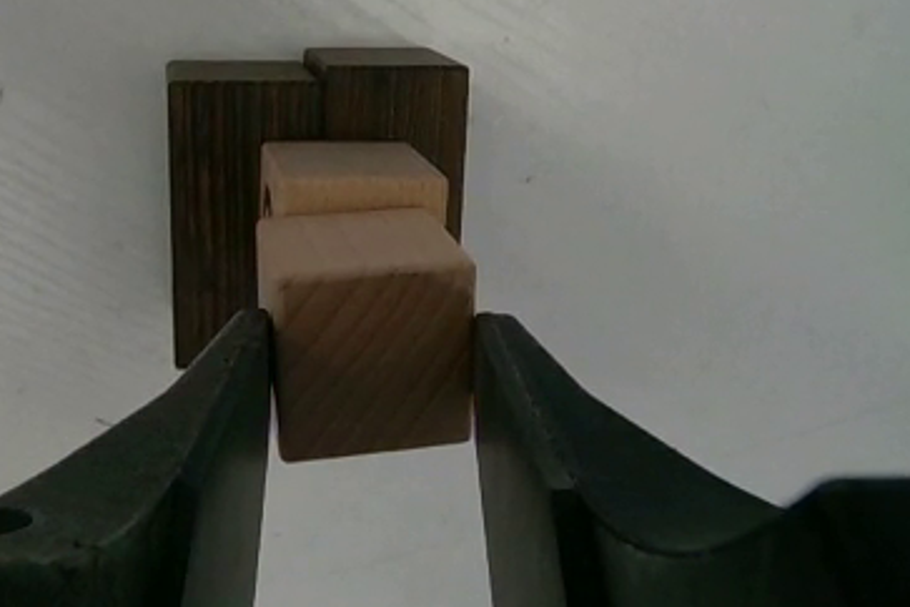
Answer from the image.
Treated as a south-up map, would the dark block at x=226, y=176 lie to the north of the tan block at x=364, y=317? no
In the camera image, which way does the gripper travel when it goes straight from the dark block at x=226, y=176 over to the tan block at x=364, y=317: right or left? right
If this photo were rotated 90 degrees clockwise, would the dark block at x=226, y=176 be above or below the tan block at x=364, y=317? above
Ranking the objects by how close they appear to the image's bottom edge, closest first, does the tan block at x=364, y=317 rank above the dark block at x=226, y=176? yes
